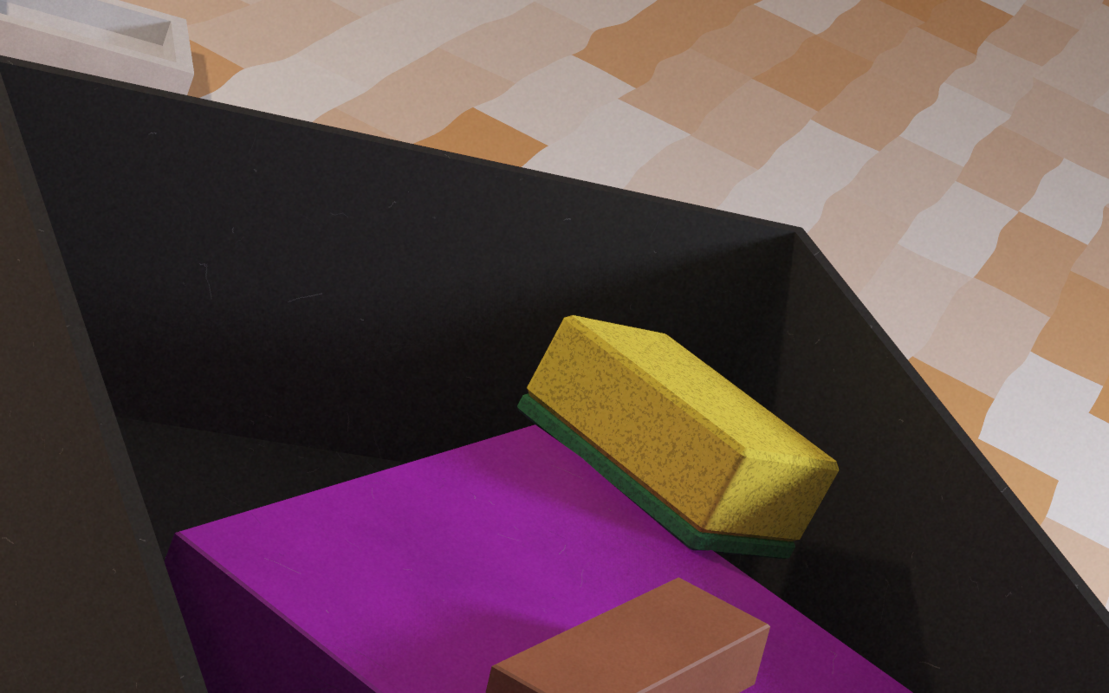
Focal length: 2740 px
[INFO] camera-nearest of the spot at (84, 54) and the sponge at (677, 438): The sponge at (677, 438)
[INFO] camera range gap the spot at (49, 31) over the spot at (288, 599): 17.1 inches
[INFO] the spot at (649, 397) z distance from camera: 33.3 inches
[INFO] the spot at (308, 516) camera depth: 30.1 inches
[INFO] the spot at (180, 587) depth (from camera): 28.9 inches
